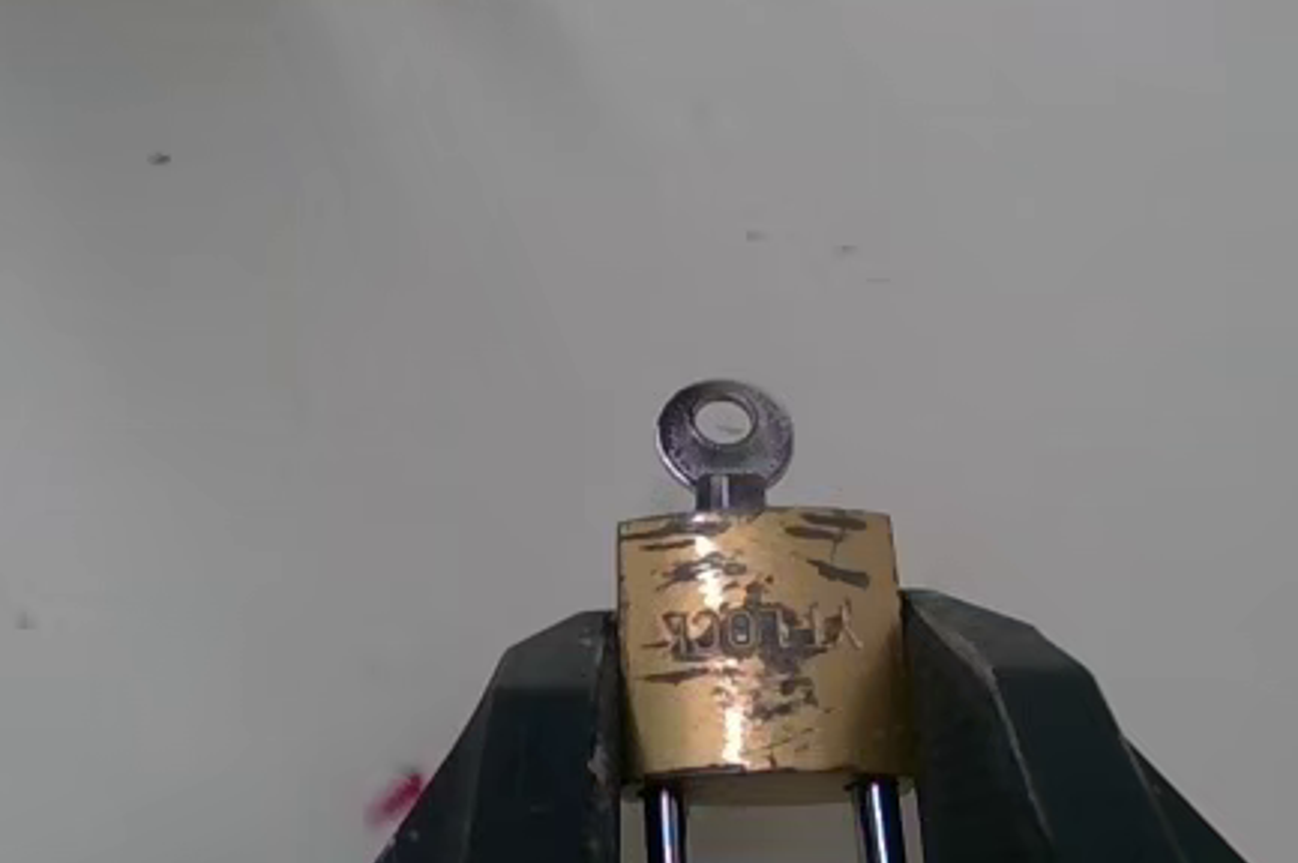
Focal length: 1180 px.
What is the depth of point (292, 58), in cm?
16.5
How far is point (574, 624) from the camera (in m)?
0.095
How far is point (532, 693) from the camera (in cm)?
7.9
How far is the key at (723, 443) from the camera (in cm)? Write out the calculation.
Actual size ≈ 1.2 cm
Opposite edges: (657, 443), (792, 443)
Size in the image = 792 − 657 = 135 px
Depth = focal length × actual size ÷ size in the image = 1180 × 1.2 ÷ 135 = 10.5 cm
